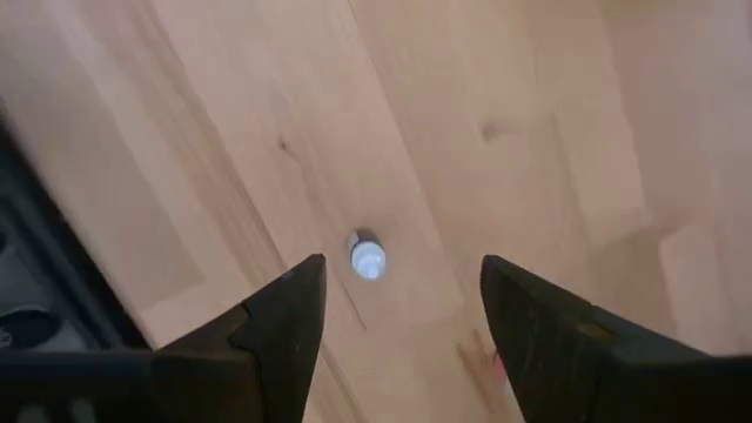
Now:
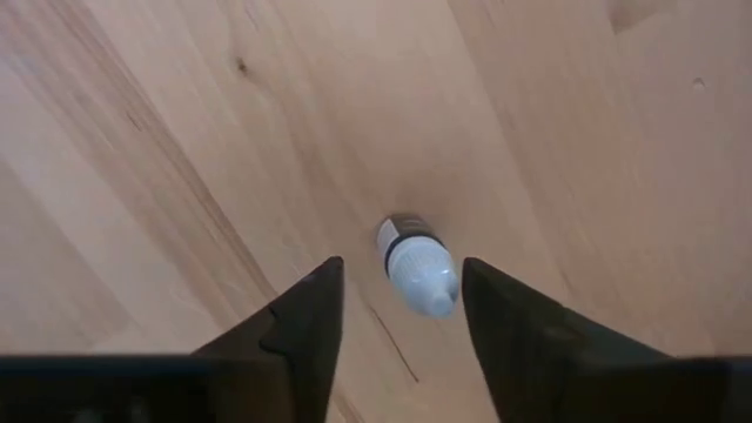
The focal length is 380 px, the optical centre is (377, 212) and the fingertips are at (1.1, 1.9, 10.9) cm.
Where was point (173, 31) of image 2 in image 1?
[249, 124]
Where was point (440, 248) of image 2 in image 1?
[379, 248]
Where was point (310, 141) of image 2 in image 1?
[316, 188]
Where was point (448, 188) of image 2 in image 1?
[390, 217]
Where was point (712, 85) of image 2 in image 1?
[537, 179]
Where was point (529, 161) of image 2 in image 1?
[436, 206]
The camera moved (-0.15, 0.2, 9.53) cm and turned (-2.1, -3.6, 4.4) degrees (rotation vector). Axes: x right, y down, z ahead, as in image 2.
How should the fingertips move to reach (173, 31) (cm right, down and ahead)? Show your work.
Match in image 1: (249, 124)
Lens distortion: small
With the camera's turn undone = (249, 124) rotated by (2.1, 3.6, -4.4) degrees = (267, 120)
Shift in x = 267 - 173 = 94 px
Pixels from centre = 267 - 377 = -110 px
Depth = (focal length * move right - pixels from centre * move ahead) / shift = (380 * (-0.15) - (-110) * 9.53) / 94 = (-57 - (-1048.3)) / 94 = 991.3 / 94 = 10.5 cm
Right of the camera = (x - centre x) * depth / focal length = (173 - 377) * 10.5 / 380 = -5.6 cm
Down from the camera = (y - centre y) * depth / focal length = (31 - 212) * 10.5 / 380 = -5.0 cm
From the fingertips = (right, down, depth) - fingertips = (-5.6, -5.0, 10.5) - (1.1, 1.9, 10.9) = (-6.7, -6.9, -0.4) cm
Would closing now pinch that exact spot? no
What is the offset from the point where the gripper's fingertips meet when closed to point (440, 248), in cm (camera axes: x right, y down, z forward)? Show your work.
Match in image 1: (379, 248)
Lens distortion: small
With the camera's turn undone = (379, 248) rotated by (2.1, 3.6, -4.4) degrees = (405, 233)
Shift in x = 405 - 440 = -35 px
Pixels from centre = 405 - 377 = 28 px
Depth = (focal length * move right - pixels from centre * move ahead) / shift = (380 * (-0.15) - 28 * 9.53) / (-35) = (-57 - 266.84) / (-35) = -323.84 / (-35) = 9.3 cm
Right of the camera = (x - centre x) * depth / focal length = (440 - 377) * 9.3 / 380 = 1.5 cm
Down from the camera = (y - centre y) * depth / focal length = (248 - 212) * 9.3 / 380 = 0.9 cm
From the fingertips = (right, down, depth) - fingertips = (1.5, 0.9, 9.3) - (1.1, 1.9, 10.9) = (0.4, -1.0, -1.6) cm
Would closing now pinch that exact spot? maybe
